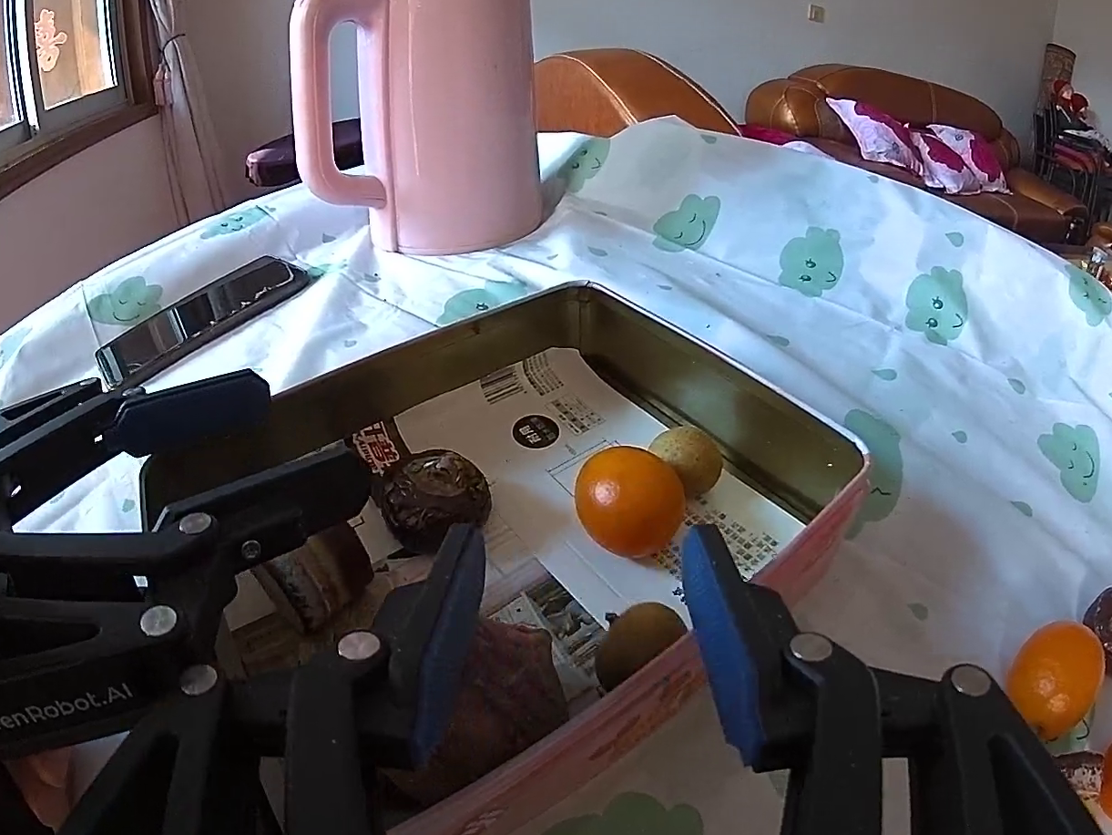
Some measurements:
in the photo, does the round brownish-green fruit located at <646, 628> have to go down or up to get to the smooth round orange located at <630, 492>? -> Up
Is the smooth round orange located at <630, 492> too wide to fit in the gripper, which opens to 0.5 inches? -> Yes
